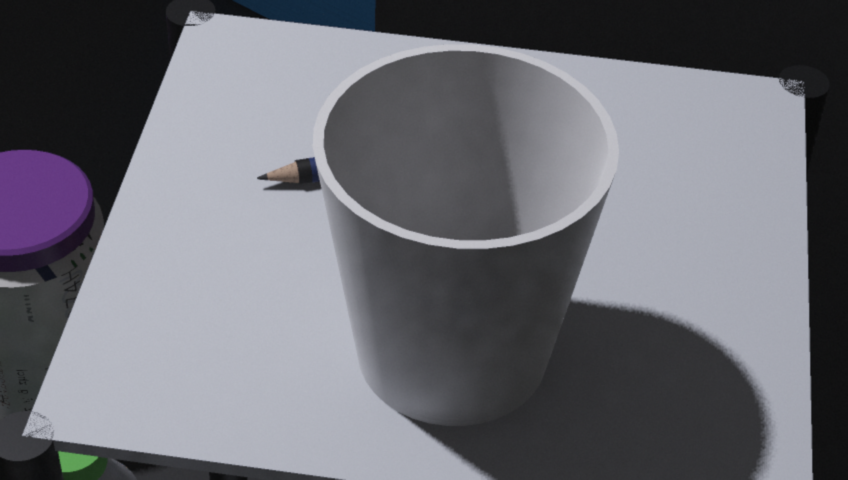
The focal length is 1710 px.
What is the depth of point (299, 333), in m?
0.55
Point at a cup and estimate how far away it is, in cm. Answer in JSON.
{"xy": [461, 180], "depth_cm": 53.7}
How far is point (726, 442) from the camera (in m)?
0.52
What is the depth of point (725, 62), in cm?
97.2
